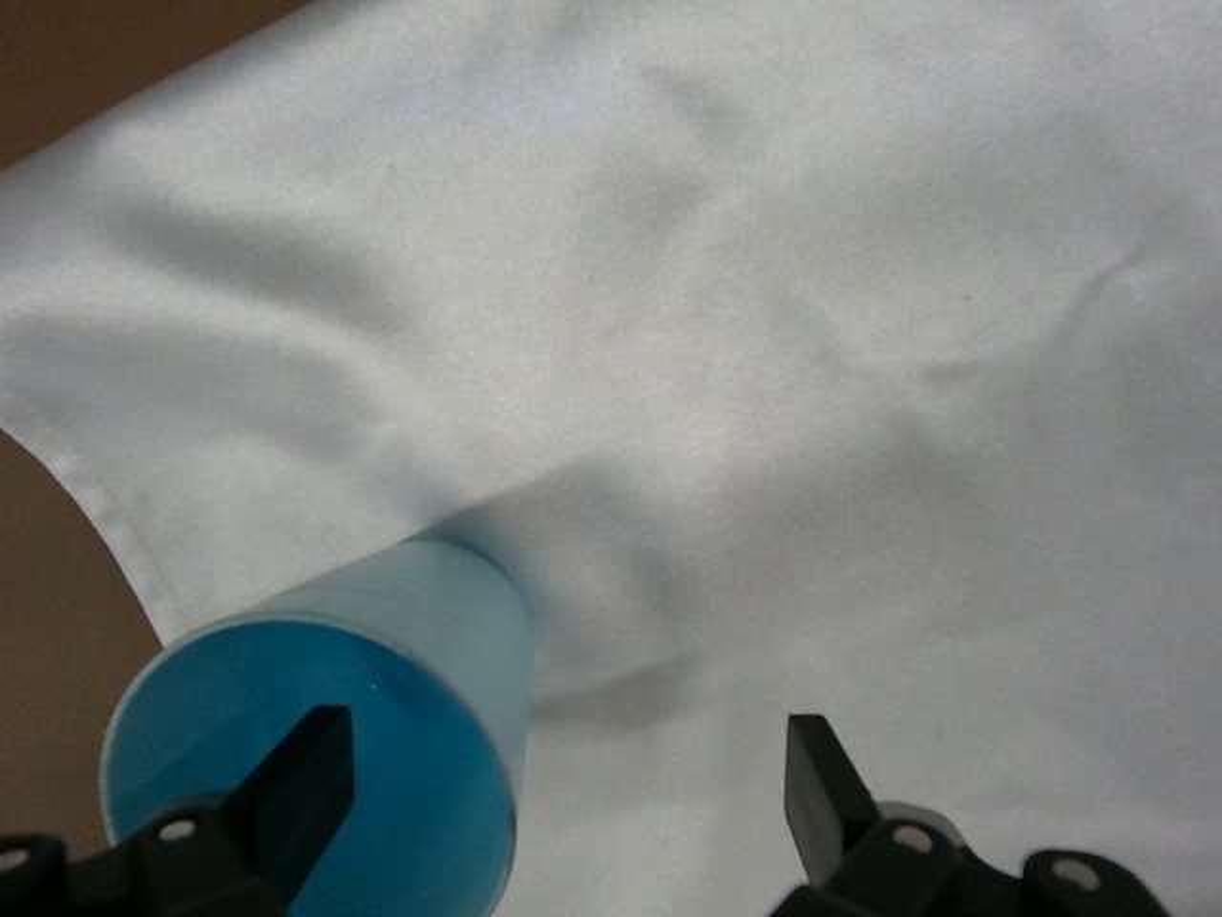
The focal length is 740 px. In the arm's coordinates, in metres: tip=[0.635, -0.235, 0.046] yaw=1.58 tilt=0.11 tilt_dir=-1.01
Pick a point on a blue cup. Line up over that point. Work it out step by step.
Blue cup: pixel (409, 635)
Where the gripper would land: (596, 661)
Gap right in the image ≈ -0.025 m
Gap up in the image ≈ 0.035 m
Image right, in the arm's axes = (cos(yaw), sin(yaw)) = (cos(1.58), sin(1.58)) = (-0.009, 1.000)
Image up, in the arm's axes = (-sin(yaw), cos(yaw)) = (-1.000, -0.009)
Move = gap right × image right + gap up × image up = -0.025 × (-0.009, 1.000) + 0.035 × (-1.000, -0.009) = (-0.035, -0.025) m
Target = tip + move = (0.635, -0.235) + (-0.035, -0.025) = (0.600, -0.260) m
Distance to move = √((-0.035)² + (-0.025)²) = 0.043 m
Lined up to begin with (within 0.02 m)? 0.043 ≥ 0.02, so no
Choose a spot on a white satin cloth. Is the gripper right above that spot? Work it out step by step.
White satin cloth: pixel (787, 323)
Where the gripper would land: (596, 661)
Gap right in the image ≈ 0.052 m
Gap up in the image ≈ 0.094 m
Image right, in the arm's axes = (cos(yaw), sin(yaw)) = (cos(1.58), sin(1.58)) = (-0.009, 1.000)
Image up, in the arm's axes = (-sin(yaw), cos(yaw)) = (-1.000, -0.009)
Move = gap right × image right + gap up × image up = 0.052 × (-0.009, 1.000) + 0.094 × (-1.000, -0.009) = (-0.094, 0.051) m
Target = tip + move = (0.635, -0.235) + (-0.094, 0.051) = (0.541, -0.184) m
Distance to move = √((-0.094)² + 0.051²) = 0.107 m
Lined up (within 0.02 m)? 0.107 ≥ 0.02, so no
